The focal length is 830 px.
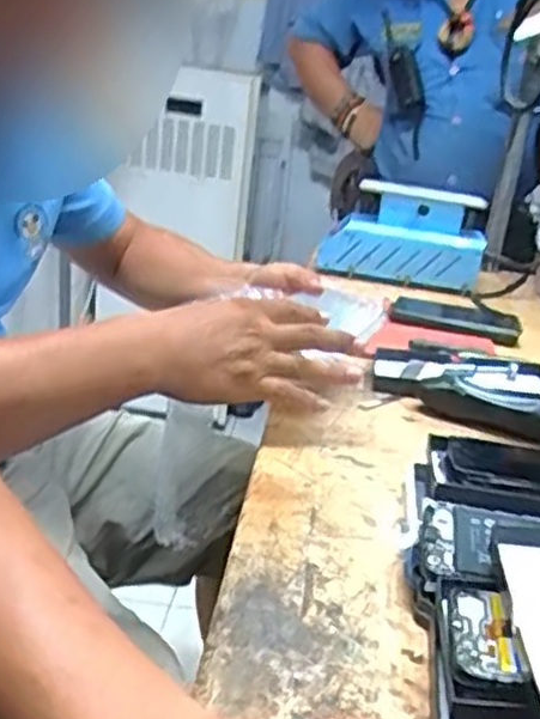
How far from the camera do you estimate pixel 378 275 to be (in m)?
1.212

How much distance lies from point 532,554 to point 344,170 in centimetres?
132.7

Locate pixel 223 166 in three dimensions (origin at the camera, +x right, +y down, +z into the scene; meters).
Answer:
(-0.109, -0.453, 2.044)

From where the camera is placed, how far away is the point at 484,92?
1.395 meters

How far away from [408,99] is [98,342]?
1.053m

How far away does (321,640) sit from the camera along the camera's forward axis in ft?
1.355

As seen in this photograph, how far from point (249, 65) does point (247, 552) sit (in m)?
1.949

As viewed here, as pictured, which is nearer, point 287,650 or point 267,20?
point 287,650

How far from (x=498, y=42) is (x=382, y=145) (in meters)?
0.305

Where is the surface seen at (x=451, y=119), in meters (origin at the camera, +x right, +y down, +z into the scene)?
(0.313, -0.410, 1.467)

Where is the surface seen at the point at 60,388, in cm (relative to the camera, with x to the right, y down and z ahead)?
(-14.3, 2.1, 57.7)

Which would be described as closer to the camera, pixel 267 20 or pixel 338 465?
pixel 338 465

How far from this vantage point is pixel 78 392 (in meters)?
0.580

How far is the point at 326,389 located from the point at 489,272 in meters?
0.787

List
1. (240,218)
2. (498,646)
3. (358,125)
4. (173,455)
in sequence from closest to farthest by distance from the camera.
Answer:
(498,646) < (173,455) < (358,125) < (240,218)

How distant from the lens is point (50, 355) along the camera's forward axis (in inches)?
22.64

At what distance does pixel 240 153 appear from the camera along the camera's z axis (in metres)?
2.040

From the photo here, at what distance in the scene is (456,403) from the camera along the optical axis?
2.398 feet

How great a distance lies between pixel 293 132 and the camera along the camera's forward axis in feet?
7.771

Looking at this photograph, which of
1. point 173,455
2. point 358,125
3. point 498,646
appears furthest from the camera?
point 358,125

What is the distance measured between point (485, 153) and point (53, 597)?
1.295 meters

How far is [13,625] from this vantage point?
305 mm

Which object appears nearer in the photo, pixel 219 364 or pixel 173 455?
pixel 219 364
